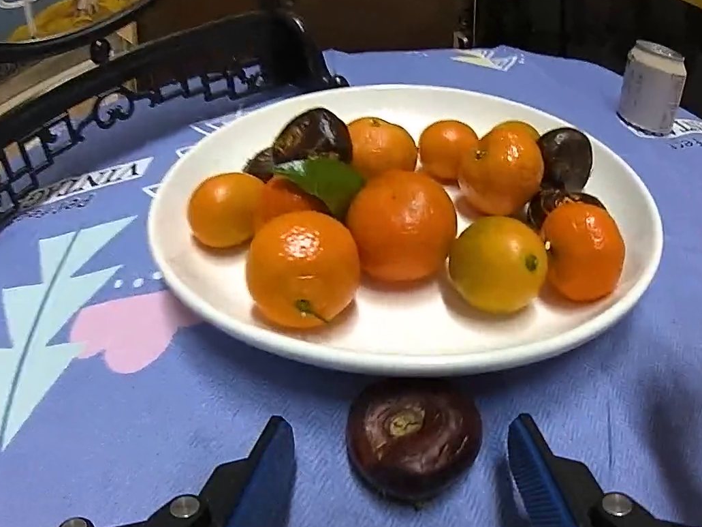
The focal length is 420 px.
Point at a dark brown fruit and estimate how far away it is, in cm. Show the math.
Location: (413, 446)
Opposite edges: (346, 443), (481, 443)
Apparent size = 481 − 346 = 135 px
Real size ≈ 4.0 cm
Distance = focal length × real size / apparent size = 420 × 4.0 / 135 = 12.4 cm
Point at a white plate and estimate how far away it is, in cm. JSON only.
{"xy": [624, 303], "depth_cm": 12.8}
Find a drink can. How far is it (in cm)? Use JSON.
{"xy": [653, 86], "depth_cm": 30.8}
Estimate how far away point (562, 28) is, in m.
1.779
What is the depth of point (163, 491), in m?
0.118
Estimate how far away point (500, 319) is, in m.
0.161
